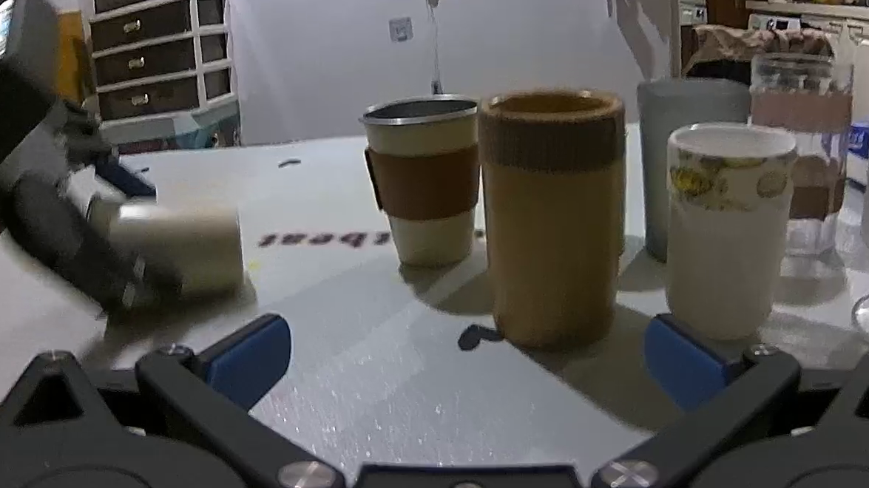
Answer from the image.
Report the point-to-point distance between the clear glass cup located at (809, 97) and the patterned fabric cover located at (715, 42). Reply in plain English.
39 inches or so.
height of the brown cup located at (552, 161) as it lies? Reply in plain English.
It's 5 inches tall.
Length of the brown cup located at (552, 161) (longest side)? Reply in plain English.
It measures roughly 5 inches.
